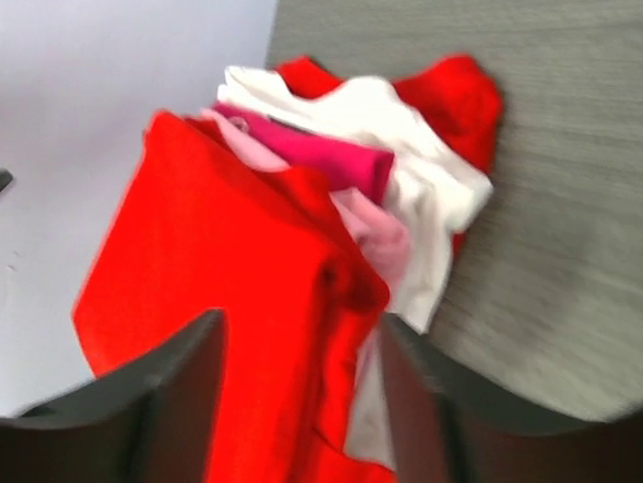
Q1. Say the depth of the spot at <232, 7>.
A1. 42.8 cm

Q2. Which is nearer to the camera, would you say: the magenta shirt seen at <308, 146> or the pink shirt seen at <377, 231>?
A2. The pink shirt

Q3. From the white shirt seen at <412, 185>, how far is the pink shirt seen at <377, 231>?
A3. 2.9 cm

